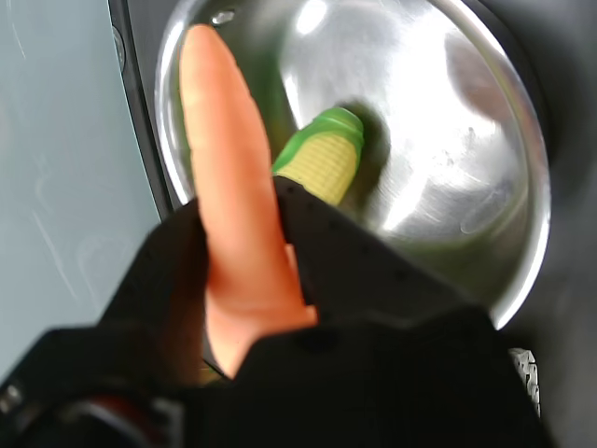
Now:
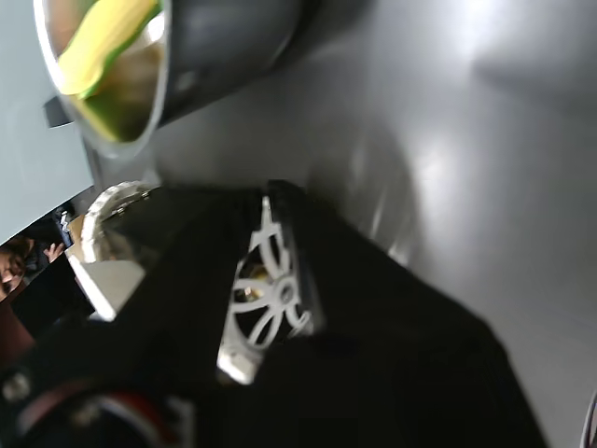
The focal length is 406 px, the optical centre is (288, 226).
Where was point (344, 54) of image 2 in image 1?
[559, 224]
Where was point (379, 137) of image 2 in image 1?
[580, 289]
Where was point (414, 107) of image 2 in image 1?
out of view
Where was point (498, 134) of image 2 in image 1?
out of view
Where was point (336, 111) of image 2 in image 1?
[545, 272]
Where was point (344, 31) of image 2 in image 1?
[561, 204]
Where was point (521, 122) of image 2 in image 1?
out of view
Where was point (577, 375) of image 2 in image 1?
out of view
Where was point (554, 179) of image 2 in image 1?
out of view
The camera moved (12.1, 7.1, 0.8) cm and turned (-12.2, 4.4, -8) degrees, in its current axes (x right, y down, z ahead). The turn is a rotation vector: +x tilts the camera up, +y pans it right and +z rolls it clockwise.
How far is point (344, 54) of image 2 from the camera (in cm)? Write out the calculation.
Same point in image 1: (559, 224)
Lens distortion: too large to triangulate
Depth by eye: about 20.0 cm
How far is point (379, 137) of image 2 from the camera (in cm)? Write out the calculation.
Same point in image 1: (580, 289)
Lens distortion: too large to triangulate
Depth by eye: about 21.5 cm
